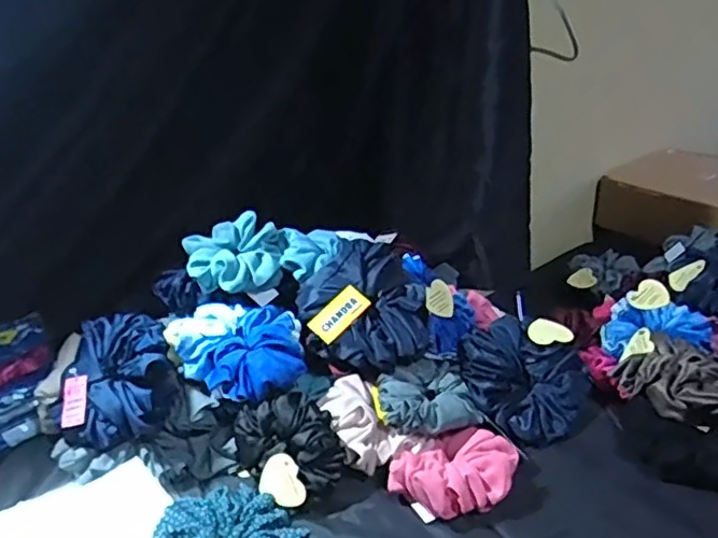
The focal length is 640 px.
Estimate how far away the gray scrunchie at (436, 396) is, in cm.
62.5
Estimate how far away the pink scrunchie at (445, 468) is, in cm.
58.7
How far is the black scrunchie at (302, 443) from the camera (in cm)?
59.3
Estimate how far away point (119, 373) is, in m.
0.59
